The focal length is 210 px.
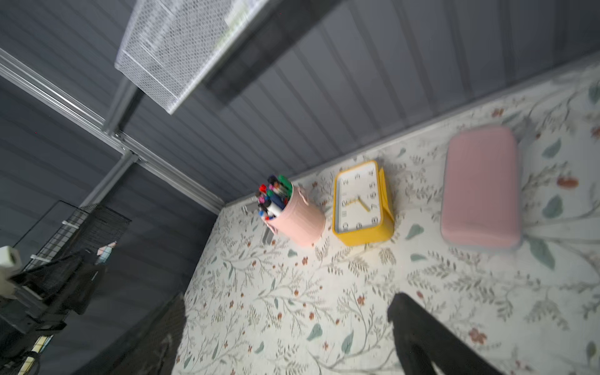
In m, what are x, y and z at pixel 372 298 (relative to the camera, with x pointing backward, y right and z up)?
(-0.327, 0.126, -0.167)

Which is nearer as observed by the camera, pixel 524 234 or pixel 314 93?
pixel 524 234

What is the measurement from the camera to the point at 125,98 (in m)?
0.552

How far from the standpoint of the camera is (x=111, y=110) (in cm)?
59.5

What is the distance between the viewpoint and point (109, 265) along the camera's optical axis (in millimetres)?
637

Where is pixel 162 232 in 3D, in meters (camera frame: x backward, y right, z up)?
(-0.759, -0.466, -0.165)

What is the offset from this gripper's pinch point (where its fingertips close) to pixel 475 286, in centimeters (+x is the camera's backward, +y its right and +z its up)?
(-16.5, 22.8, -6.8)

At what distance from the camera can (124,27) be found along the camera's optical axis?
445mm

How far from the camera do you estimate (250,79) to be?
467 mm

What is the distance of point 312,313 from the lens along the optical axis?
0.377 metres

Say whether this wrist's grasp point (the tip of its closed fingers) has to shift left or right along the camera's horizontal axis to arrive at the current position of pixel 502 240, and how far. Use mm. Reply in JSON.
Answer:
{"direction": "right", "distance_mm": 238}

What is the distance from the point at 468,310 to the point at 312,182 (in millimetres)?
393

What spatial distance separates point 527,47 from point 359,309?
0.459 metres

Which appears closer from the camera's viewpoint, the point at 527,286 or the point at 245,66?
the point at 527,286

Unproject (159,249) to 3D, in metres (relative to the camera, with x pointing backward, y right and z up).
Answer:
(-0.742, -0.464, -0.216)

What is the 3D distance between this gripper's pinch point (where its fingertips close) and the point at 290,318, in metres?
0.357

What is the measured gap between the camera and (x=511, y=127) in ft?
1.089

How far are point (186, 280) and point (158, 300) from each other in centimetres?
9.9

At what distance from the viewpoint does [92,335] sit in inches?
22.68

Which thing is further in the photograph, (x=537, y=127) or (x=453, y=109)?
(x=453, y=109)

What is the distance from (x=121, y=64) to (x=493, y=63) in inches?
24.98

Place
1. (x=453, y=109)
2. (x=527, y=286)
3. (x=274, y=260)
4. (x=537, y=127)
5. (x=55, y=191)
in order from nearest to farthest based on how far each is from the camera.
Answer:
1. (x=527, y=286)
2. (x=537, y=127)
3. (x=453, y=109)
4. (x=274, y=260)
5. (x=55, y=191)

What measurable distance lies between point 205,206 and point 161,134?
31.8 centimetres

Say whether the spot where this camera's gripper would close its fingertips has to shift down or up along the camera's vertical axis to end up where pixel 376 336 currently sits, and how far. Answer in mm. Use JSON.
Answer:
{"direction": "down", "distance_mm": 151}

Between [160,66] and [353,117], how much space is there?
387 millimetres

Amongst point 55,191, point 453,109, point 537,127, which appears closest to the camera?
point 537,127

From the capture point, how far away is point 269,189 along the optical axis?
41.8 centimetres
